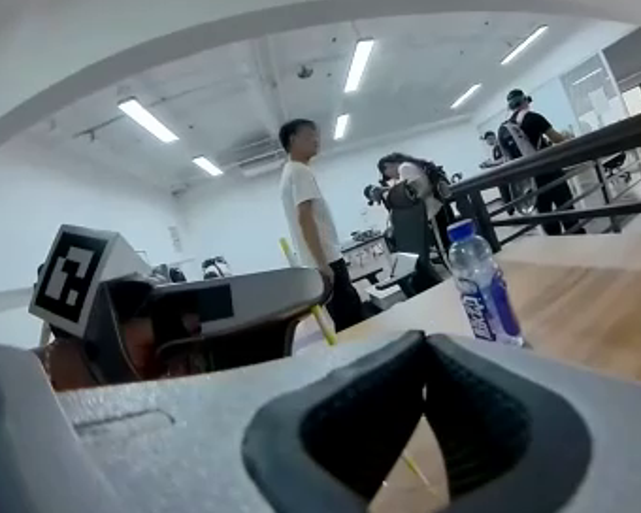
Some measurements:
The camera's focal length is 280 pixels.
1. Could you estimate how far pixel (325,115) is from the camera? (in m) Just the number.
4.95
2. Could you estimate how far pixel (357,14) is from the camera? (in m) Just the number.
1.32
3. Could you estimate how far pixel (212,59) is from the camera? (in m) Just the number.
3.10
4. Could you estimate how far pixel (291,295) is from the camera? (in m) Just the number.
0.19
5. Could you estimate how far pixel (509,76) is from the camera? (in m) Just the number.
4.01
6. Could you estimate how far pixel (589,93) is from the camera? (in m) Just the number.
2.87
